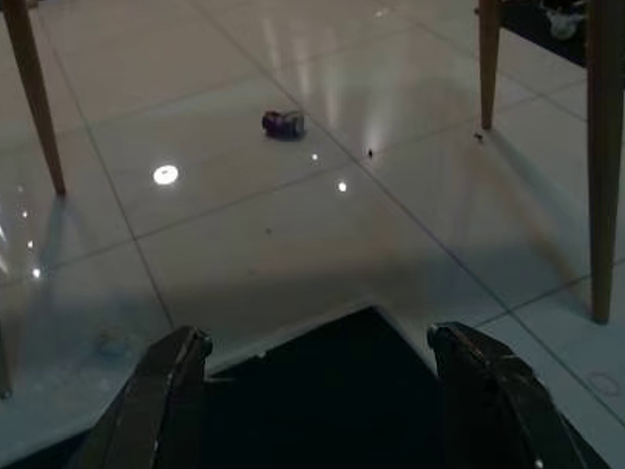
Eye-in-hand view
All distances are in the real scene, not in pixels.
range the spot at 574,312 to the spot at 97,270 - 88.4 cm.
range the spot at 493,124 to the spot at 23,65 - 102.7 cm.
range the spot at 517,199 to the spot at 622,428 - 52.5 cm.
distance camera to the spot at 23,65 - 115.9 cm.
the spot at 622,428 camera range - 92.8 cm.
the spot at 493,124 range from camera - 152.6 cm.
